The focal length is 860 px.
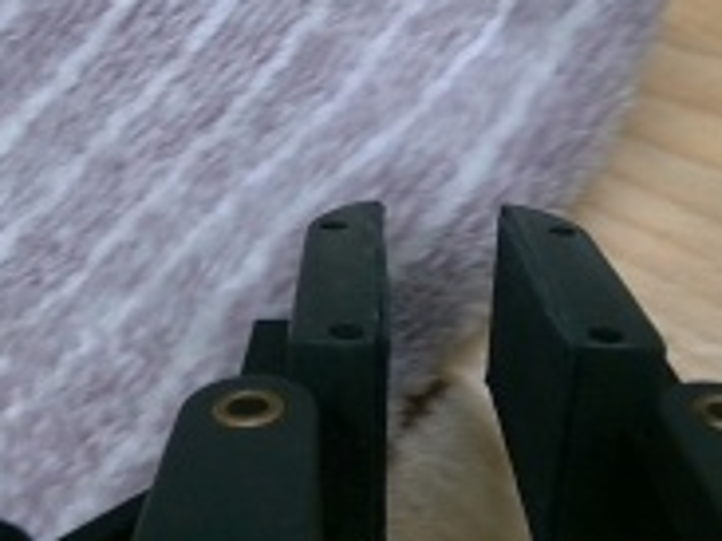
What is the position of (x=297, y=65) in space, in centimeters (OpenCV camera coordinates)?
(-1.0, -3.4, 14.2)

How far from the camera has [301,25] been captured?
0.145m

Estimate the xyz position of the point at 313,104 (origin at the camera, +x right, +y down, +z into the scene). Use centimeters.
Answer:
(-0.8, -2.7, 13.8)

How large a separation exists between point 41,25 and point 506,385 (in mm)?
104

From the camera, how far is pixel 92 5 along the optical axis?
14.7 centimetres

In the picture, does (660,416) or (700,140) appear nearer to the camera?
(660,416)

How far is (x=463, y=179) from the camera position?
4.68 inches

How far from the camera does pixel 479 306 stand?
0.106 metres

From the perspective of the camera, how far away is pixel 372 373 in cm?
7.3

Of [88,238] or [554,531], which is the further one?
[88,238]

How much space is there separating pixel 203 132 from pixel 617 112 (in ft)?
0.216

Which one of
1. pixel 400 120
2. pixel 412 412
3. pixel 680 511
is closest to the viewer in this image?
pixel 680 511

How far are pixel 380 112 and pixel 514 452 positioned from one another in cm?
6.6

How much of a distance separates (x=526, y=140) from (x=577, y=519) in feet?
0.221

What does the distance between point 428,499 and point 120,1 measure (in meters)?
0.098

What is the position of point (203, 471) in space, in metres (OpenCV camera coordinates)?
(-0.011, 0.014, 0.062)

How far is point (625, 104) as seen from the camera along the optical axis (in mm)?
138

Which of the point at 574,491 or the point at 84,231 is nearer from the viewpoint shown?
the point at 574,491

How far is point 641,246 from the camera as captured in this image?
129 millimetres

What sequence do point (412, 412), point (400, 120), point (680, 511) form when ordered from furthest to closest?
1. point (400, 120)
2. point (412, 412)
3. point (680, 511)

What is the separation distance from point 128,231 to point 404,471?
0.177 feet

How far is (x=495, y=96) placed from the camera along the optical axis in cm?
13.6

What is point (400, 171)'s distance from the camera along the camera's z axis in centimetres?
12.8
